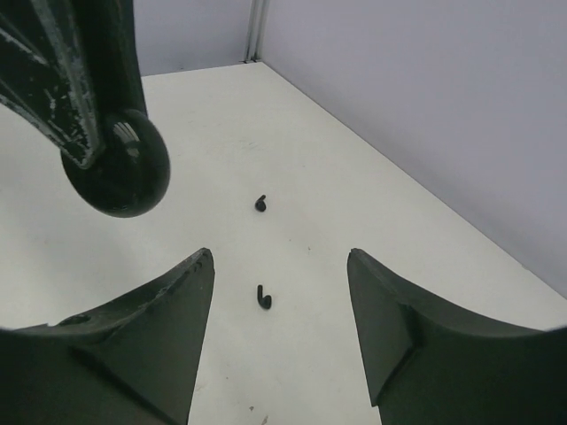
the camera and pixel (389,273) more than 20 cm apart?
no
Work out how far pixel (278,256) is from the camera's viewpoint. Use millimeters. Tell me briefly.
Measured from the camera, pixel (278,256) is 441 mm away.
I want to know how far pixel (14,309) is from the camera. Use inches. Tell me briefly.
Pixel (14,309) appears at a camera distance of 12.8 in.
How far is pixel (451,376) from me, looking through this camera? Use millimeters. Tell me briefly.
The estimated depth of pixel (451,376) from the camera is 60 mm.
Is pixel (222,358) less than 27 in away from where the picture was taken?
yes
